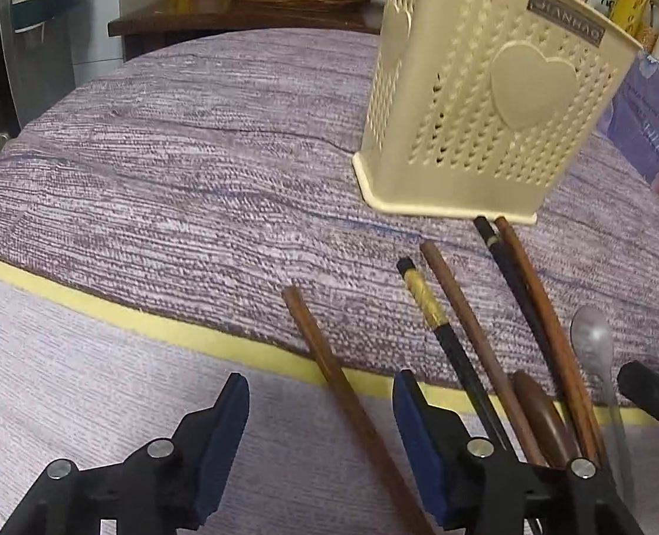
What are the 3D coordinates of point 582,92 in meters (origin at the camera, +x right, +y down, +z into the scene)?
(0.138, -0.098, 0.145)

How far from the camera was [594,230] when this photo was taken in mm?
249

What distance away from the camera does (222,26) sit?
23.12 inches

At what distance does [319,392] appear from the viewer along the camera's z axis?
0.442ft

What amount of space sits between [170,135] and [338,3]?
0.624 m

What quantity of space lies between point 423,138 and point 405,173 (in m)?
0.024

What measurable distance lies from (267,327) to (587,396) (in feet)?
0.529

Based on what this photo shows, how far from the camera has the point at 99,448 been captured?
10.3cm

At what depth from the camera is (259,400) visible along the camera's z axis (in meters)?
0.129

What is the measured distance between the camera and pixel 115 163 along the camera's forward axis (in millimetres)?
205

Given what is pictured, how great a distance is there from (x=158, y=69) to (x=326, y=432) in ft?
1.272

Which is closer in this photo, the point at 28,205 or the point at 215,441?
the point at 215,441

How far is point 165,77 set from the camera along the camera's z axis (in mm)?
302

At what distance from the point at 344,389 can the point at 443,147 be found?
0.434 feet

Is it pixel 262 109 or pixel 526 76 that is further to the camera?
pixel 262 109

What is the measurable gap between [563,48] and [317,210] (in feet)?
0.534

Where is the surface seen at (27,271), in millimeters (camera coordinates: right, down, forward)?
(-162, -1, 145)

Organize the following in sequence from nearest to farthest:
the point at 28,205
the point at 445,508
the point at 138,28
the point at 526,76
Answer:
1. the point at 445,508
2. the point at 526,76
3. the point at 28,205
4. the point at 138,28

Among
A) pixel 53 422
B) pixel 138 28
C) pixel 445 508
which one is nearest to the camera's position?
pixel 445 508

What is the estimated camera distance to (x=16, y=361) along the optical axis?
0.375ft

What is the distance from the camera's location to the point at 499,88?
0.147 metres

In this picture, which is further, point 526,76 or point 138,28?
point 138,28

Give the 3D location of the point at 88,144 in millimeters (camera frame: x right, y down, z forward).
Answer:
(-179, -96, 217)
